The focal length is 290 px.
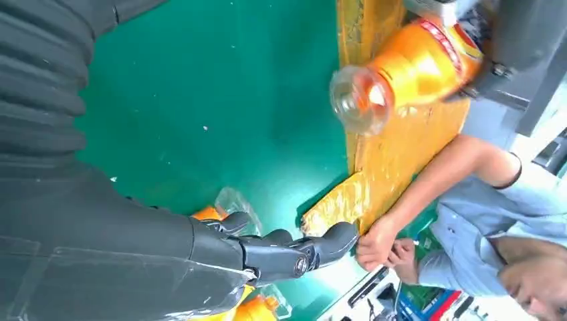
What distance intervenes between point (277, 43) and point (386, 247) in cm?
50.8

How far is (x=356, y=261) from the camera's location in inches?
26.92

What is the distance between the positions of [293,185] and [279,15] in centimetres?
20.8

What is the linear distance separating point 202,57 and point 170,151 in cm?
8.5

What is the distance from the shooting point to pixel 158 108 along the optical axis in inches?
8.93

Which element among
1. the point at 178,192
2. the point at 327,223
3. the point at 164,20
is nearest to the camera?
the point at 164,20

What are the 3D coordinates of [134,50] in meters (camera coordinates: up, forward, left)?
(0.076, 0.196, 0.102)

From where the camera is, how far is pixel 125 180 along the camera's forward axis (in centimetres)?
24.1

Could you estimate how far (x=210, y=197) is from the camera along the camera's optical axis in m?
0.307

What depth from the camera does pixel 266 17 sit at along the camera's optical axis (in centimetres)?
23.9

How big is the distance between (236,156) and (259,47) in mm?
108

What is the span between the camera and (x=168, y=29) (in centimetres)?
20.1

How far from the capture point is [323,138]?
1.208 feet

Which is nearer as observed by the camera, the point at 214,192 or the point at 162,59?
the point at 162,59

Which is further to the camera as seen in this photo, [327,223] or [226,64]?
[327,223]

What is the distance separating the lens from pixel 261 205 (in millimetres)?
366

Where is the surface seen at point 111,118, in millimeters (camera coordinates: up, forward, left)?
(32, 210, 126)
